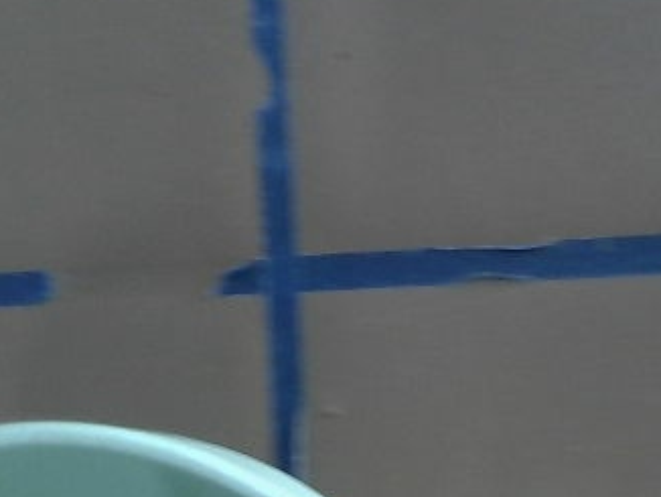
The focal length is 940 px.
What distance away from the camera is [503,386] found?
0.234 metres

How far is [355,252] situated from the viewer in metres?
0.250

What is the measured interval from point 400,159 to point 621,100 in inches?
2.29

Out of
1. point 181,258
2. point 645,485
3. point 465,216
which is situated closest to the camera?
point 645,485

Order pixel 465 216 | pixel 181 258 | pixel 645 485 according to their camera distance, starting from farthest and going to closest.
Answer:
pixel 181 258 > pixel 465 216 > pixel 645 485

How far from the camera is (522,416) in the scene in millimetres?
232

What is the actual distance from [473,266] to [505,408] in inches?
1.47

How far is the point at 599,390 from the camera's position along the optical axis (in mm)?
226

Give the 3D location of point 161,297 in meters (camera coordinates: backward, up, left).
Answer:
(-0.269, -0.014, 0.047)

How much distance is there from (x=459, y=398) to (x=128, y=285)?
10.0 cm

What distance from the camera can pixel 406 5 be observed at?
251mm

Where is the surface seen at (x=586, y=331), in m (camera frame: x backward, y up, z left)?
(-0.228, -0.021, -0.064)

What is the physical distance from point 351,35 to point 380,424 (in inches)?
4.09

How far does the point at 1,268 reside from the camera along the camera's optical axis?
0.287 m

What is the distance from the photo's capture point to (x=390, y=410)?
0.243m

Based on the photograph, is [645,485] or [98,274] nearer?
[645,485]

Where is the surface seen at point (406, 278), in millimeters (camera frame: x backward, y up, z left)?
(-245, -8, -20)

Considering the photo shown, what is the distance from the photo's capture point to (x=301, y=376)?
25.3 centimetres

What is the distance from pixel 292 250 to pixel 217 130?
0.040m

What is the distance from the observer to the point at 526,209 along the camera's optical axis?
0.236 m

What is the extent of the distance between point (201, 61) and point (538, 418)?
0.135m

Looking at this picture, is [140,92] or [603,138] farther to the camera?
[140,92]

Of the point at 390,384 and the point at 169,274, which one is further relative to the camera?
the point at 169,274
